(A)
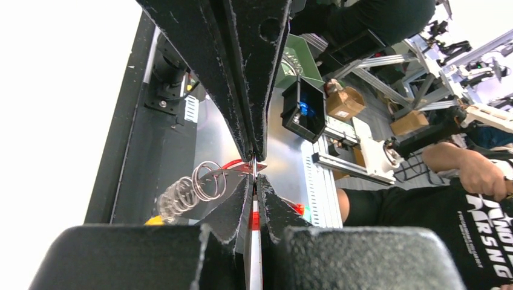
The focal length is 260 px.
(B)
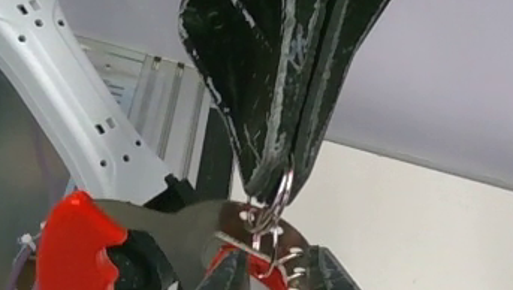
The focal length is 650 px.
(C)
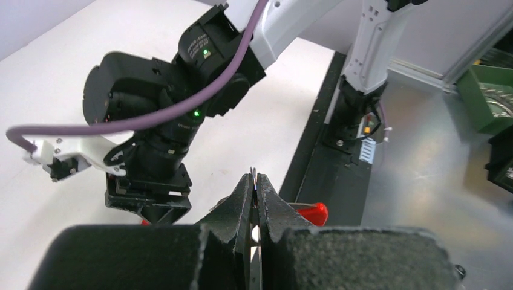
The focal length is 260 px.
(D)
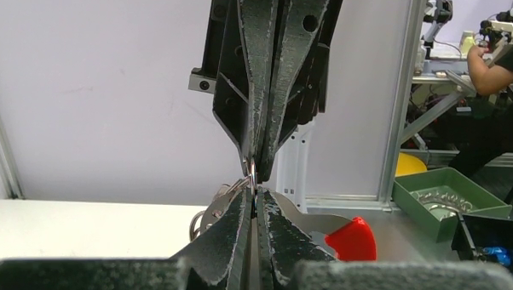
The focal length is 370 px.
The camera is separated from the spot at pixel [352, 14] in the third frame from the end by 6.7 inches.
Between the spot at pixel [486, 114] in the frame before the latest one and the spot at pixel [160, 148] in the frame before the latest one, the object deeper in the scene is the spot at pixel [486, 114] in the frame before the latest one.
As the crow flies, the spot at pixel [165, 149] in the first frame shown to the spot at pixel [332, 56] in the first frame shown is 65.9 inches.
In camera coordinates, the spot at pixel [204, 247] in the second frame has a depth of 7.0 inches.
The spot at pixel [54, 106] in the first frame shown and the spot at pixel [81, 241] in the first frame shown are 20.4 inches apart.
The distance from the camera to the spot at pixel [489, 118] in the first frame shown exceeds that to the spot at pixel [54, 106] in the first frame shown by 13.7 inches.
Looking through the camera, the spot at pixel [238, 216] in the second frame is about 6.7 inches away.
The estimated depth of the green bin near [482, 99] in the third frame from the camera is 26.0 inches.
